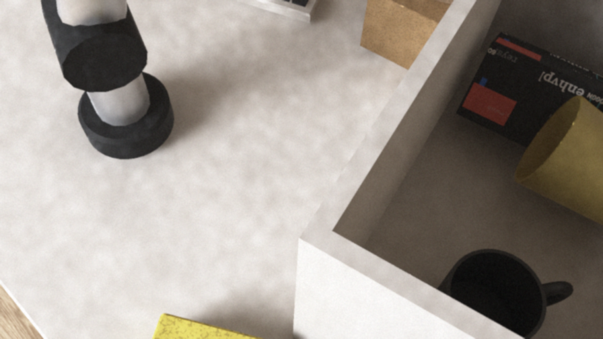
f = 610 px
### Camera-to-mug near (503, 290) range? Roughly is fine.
Close to 51 cm.

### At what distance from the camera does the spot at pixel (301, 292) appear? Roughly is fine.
About 39 cm.

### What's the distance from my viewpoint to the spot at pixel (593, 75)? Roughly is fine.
About 56 cm.

